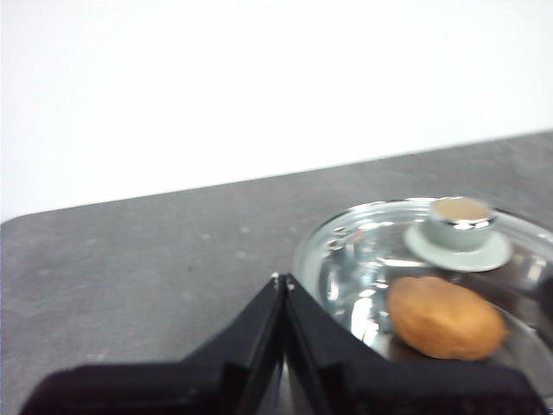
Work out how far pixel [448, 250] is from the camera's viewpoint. Maybe 28.1 cm.
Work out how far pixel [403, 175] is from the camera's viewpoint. Maybe 79.2 cm.
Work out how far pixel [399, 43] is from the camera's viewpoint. Maybe 78.0 cm.
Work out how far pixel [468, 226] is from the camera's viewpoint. Maybe 26.6 cm.
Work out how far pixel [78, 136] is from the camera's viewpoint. Maybe 71.6 cm.
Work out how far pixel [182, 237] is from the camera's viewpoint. Maybe 64.2 cm.
